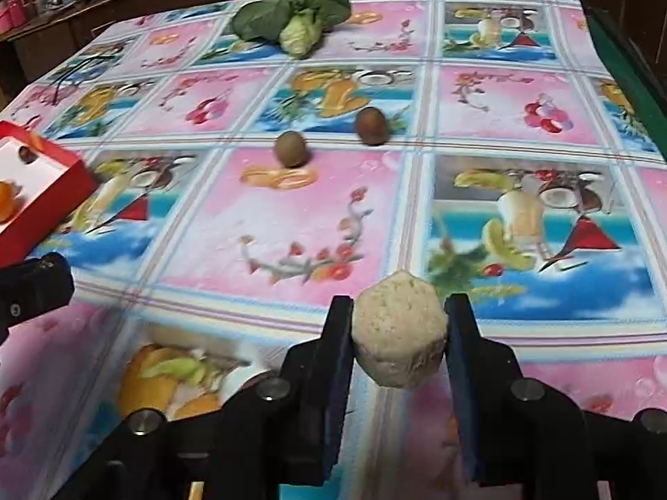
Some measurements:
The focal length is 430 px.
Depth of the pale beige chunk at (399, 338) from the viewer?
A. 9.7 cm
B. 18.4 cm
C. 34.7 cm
A
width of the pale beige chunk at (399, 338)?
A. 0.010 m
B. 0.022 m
B
